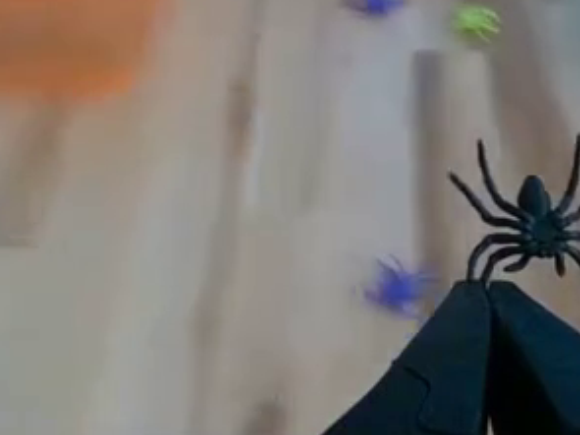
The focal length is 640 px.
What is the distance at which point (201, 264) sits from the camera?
31.5 cm

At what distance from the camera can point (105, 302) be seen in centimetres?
31.2

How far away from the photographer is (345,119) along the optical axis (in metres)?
0.35

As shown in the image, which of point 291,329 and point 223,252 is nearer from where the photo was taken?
point 291,329

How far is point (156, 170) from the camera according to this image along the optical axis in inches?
13.76

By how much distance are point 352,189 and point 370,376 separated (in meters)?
0.10

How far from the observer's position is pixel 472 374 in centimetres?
6.9

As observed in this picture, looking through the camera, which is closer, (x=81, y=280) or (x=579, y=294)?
(x=579, y=294)

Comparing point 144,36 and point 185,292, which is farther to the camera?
point 144,36

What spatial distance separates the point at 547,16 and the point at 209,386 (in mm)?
292

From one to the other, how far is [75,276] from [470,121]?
8.32 inches

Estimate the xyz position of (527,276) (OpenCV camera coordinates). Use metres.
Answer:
(0.112, 0.028, 0.286)

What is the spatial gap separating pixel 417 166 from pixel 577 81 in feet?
0.37

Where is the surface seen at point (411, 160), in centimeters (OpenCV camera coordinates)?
(6.4, -3.0, 33.0)

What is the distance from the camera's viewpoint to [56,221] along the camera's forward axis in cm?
34.0

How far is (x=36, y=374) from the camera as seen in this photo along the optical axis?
29.8 centimetres

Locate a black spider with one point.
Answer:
[537,219]

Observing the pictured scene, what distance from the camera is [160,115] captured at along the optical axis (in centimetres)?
37.0
